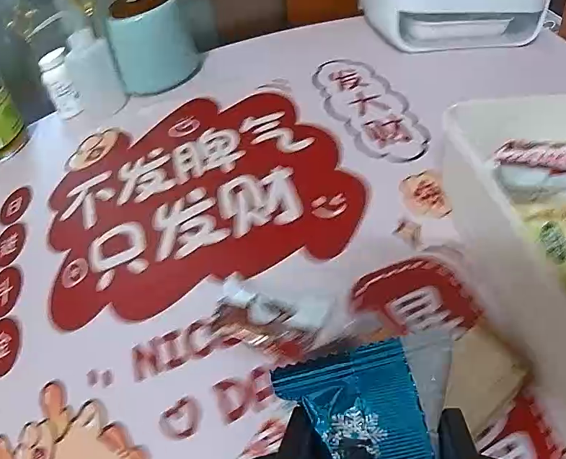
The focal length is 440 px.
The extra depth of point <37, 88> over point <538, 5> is 99 mm.
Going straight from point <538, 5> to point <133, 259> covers 609 mm.
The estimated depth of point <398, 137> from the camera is 451 mm.
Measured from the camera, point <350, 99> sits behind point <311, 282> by 155 mm.
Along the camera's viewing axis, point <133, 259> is 398 mm out.
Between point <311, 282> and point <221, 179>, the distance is 157 mm.
